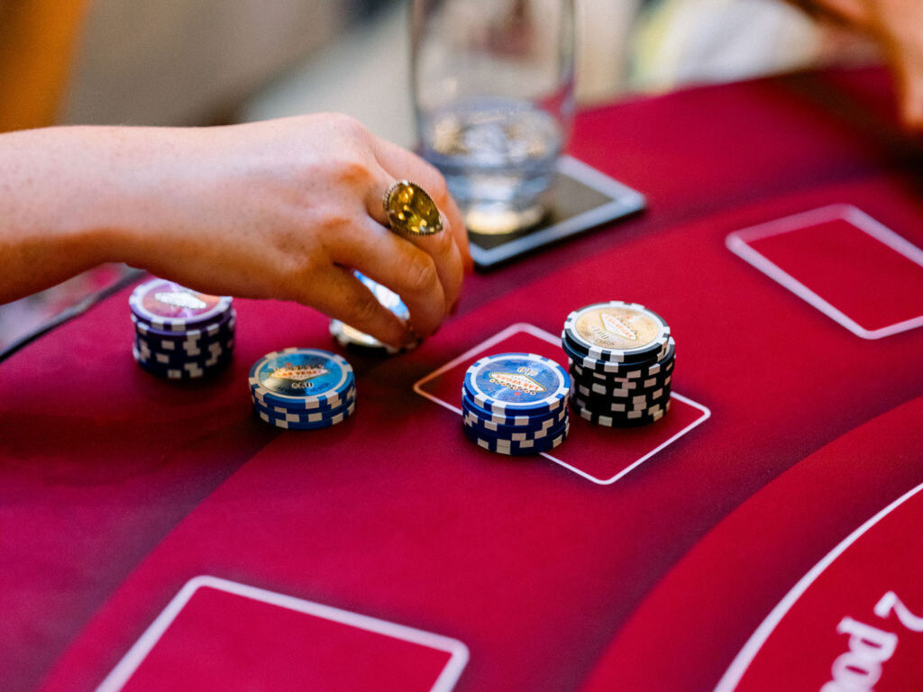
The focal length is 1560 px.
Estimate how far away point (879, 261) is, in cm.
68.4
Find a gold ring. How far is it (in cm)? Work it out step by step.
Pixel: (411, 209)
Edges: (388, 188), (436, 232)
Span in the image = sqrt((436 - 388)^2 + (232 - 188)^2) = 65 px
Physical span: about 2.5 cm
Depth = focal length * physical span / span in the image = 1560 * 2.5 / 65 = 60.0 cm
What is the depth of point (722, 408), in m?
0.586
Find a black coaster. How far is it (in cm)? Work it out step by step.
Pixel: (564, 217)
Edges: (473, 258), (621, 184)
Span in the image = sqrt((621 - 473)^2 + (258 - 184)^2) = 165 px
Physical span: about 7.6 cm
Depth = focal length * physical span / span in the image = 1560 * 7.6 / 165 = 71.9 cm
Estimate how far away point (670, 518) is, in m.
0.533
